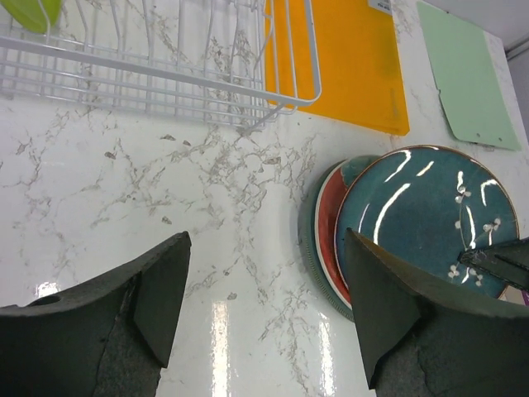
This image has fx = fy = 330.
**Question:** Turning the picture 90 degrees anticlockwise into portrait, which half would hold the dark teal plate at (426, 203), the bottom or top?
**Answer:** top

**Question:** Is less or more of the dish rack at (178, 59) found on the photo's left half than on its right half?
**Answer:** more

